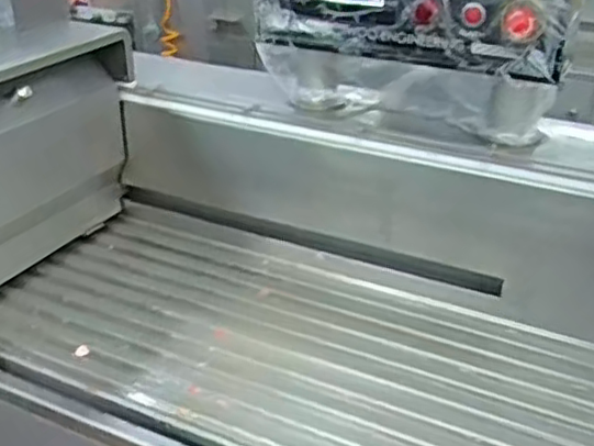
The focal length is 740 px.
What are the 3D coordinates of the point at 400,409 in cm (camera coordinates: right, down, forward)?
(12.8, 22.9, 91.7)

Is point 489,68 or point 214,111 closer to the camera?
point 489,68

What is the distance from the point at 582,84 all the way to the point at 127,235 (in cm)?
177.8

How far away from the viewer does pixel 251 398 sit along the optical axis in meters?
0.94

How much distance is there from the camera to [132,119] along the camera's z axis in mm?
1259

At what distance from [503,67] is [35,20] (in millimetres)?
787

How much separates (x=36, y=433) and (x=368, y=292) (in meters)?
0.56

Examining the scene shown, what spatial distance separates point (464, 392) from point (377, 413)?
121 mm

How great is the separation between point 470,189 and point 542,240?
0.390 ft

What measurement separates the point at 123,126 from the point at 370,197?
1.511ft

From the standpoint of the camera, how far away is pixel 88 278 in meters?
1.18

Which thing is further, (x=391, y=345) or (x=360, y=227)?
(x=360, y=227)

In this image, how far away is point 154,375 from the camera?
3.218 ft

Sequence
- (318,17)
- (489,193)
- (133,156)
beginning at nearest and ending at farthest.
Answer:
(489,193) < (318,17) < (133,156)

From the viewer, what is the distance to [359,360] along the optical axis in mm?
999

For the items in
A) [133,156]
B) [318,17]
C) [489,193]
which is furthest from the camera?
[133,156]

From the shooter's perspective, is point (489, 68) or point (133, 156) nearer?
point (489, 68)

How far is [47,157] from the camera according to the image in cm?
112.9

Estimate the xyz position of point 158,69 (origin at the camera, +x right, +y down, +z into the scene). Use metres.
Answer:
(-0.236, -0.261, 1.249)

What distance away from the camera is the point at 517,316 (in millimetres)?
1063

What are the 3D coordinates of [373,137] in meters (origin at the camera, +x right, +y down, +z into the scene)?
(0.115, -0.127, 1.091)

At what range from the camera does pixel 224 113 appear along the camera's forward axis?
119.3 cm

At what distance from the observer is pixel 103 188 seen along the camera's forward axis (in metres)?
1.27
